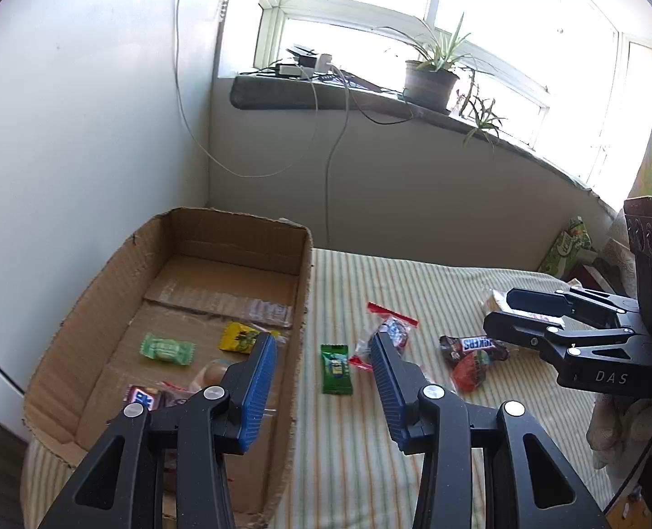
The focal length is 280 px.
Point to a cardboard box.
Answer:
[302,284]

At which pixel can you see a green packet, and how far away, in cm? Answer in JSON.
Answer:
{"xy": [336, 370], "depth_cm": 21.9}

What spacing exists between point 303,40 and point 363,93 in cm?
84.5

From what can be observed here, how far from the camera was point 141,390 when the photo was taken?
0.478ft

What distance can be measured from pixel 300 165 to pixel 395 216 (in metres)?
0.275

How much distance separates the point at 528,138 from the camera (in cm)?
126.1

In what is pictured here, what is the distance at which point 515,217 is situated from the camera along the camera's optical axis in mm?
722

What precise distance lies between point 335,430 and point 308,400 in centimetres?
3.2

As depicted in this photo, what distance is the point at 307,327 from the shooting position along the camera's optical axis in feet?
0.838

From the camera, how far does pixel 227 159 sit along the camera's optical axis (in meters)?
0.597

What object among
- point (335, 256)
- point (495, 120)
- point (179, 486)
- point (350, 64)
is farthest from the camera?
point (350, 64)

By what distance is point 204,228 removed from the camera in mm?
278

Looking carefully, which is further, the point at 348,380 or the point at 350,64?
the point at 350,64

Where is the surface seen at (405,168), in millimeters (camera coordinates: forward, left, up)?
(622, -191, 229)

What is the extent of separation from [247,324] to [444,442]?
213 millimetres

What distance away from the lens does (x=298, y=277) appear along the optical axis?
0.989 feet

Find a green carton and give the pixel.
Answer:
(565,248)

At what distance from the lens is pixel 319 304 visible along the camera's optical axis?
0.282 metres

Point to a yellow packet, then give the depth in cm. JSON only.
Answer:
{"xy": [241, 336], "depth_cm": 22.2}

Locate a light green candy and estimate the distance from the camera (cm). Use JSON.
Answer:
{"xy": [166, 350], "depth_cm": 19.4}

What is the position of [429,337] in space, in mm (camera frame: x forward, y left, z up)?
(271, -108, -75)

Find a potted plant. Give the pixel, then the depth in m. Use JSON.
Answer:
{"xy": [431, 82], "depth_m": 0.523}

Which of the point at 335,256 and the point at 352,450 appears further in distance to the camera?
the point at 335,256
